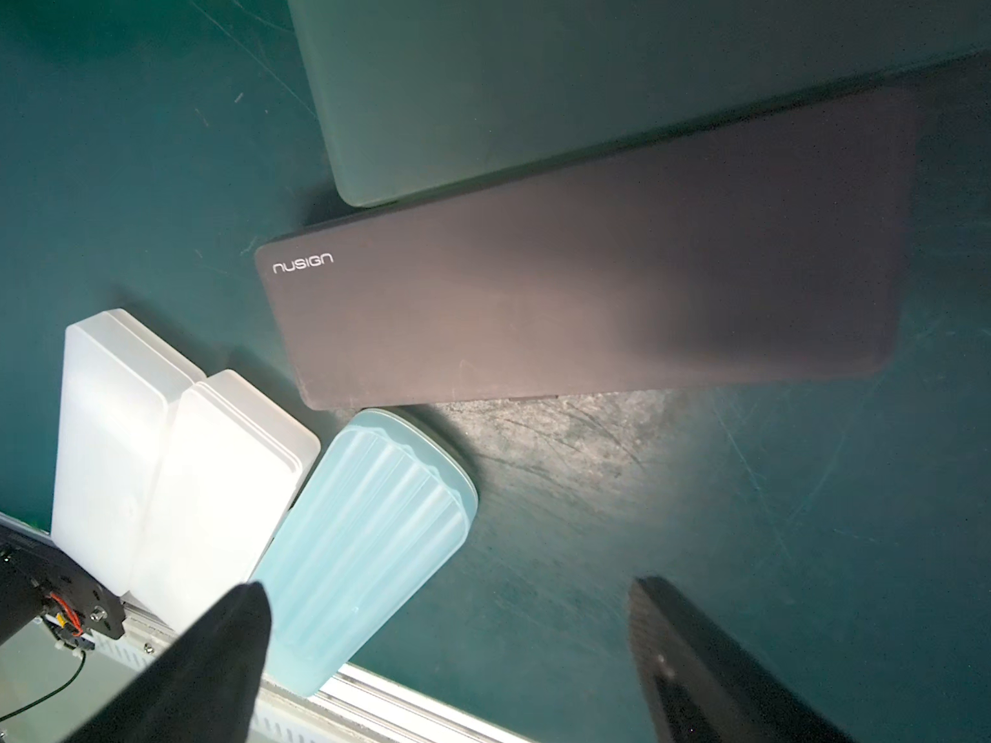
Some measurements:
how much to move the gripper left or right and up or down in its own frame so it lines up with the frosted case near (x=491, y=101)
right: 1.4 centimeters and up: 9.7 centimeters
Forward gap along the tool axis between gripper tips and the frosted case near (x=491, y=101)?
8.4 centimeters
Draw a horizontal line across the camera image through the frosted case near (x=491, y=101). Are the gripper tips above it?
no
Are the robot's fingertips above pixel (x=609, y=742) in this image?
yes
